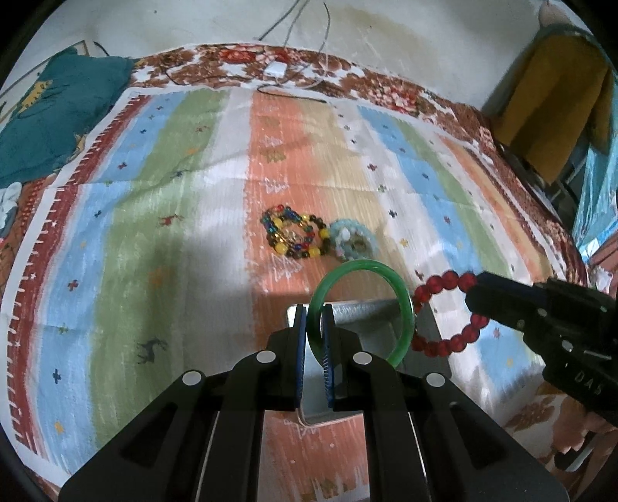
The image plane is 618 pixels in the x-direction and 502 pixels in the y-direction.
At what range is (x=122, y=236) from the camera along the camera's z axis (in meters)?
0.226

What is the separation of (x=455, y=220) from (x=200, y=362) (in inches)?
19.53

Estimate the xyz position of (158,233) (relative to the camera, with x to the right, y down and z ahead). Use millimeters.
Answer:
(-188, -26, 245)

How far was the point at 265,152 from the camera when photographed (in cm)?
36.9

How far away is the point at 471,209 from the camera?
1.569ft

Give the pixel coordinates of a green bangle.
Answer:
(400, 294)

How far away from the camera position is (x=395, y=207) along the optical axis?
385 mm

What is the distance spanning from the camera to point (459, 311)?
293 mm

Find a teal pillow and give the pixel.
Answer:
(58, 108)

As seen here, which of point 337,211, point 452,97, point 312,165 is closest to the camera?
point 337,211

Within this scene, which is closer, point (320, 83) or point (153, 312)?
point (153, 312)

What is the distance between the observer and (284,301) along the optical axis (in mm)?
245

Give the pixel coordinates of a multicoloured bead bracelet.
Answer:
(296,236)

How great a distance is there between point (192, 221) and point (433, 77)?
1.251 m

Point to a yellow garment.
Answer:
[552,100]

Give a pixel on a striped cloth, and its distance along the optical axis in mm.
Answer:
[174, 212], 266 mm

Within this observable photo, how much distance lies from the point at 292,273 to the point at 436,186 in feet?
1.314

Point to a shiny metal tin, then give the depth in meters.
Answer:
[359, 311], 0.209 meters

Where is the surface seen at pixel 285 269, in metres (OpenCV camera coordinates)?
(-0.031, 0.017, 0.267)

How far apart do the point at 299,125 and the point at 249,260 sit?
0.354m

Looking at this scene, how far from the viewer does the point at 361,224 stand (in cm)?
34.3

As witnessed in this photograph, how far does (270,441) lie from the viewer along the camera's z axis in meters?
0.160

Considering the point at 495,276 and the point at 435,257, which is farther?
the point at 435,257
